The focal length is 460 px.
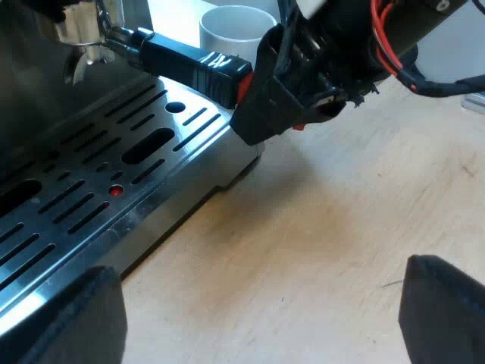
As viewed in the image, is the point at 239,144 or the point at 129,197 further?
the point at 239,144

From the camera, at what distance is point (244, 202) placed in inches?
16.88

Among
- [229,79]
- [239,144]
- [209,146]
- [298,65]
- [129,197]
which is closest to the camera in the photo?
[298,65]

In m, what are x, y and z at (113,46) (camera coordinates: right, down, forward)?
(-0.091, -0.099, 0.312)

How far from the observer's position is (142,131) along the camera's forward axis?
0.402 m

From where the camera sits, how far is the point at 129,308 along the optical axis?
343 mm

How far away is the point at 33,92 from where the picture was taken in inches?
14.24

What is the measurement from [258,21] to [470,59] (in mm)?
870

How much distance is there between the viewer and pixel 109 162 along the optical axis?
37.0 centimetres

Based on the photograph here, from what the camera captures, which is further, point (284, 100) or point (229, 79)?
point (229, 79)

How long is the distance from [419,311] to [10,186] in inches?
12.71

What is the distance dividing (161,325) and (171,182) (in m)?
0.108

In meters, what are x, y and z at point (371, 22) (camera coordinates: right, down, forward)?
(0.061, -0.085, 0.229)

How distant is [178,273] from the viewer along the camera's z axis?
1.208 feet

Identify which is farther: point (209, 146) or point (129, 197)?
point (209, 146)

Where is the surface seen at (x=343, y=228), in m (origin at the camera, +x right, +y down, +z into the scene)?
(0.085, 0.032, 0.413)

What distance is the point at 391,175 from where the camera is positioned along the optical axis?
1.537 feet

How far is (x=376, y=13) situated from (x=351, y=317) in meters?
0.221

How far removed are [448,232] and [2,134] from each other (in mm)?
383

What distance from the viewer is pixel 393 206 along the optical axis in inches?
17.23

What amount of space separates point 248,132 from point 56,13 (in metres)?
0.135

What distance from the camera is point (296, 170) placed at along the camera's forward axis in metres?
0.465

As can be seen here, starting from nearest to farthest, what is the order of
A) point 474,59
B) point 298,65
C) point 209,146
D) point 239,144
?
point 298,65 < point 209,146 < point 239,144 < point 474,59
